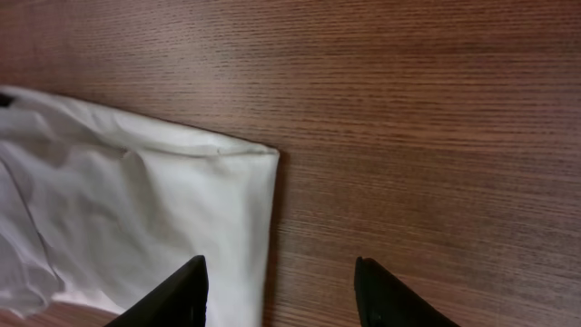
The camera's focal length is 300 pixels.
Would the hand remain short of the white garment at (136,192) following a 9.8 centimeters forward move along its axis? Reply YES or NO.
YES
How much do the fingers need to go left or right to get in line with the white garment?
left: 12.1 centimeters
